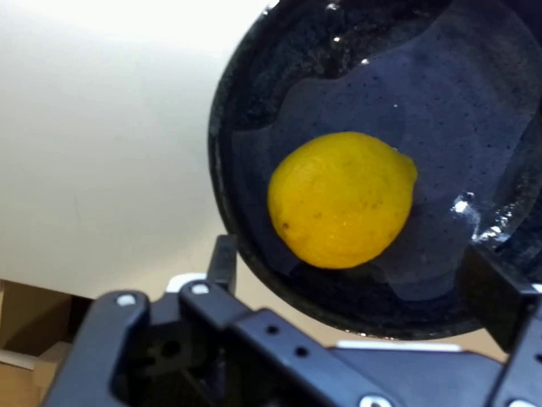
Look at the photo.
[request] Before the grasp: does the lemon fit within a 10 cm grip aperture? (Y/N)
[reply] Y.
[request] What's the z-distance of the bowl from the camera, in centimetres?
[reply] 22.9 cm.
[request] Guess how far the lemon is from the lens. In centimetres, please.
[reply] 18.4 cm.
